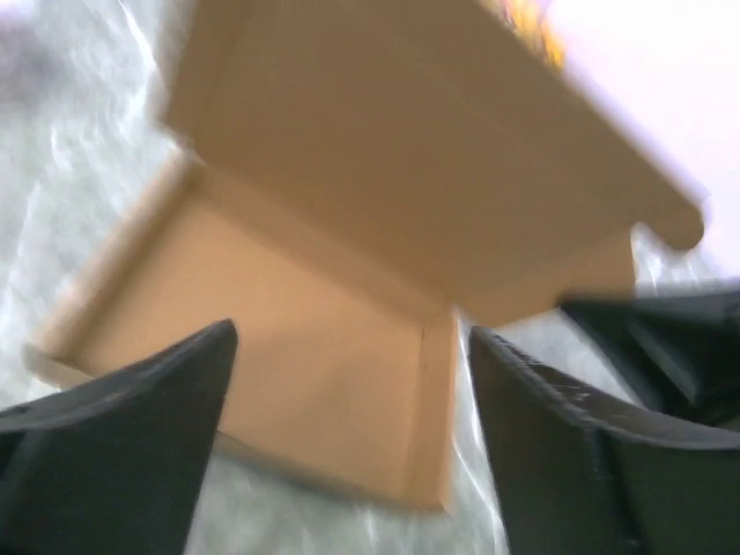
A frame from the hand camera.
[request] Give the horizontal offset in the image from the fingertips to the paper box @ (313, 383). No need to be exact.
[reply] Left 0.03 m
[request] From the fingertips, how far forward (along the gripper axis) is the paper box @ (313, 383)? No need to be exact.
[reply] 0.04 m
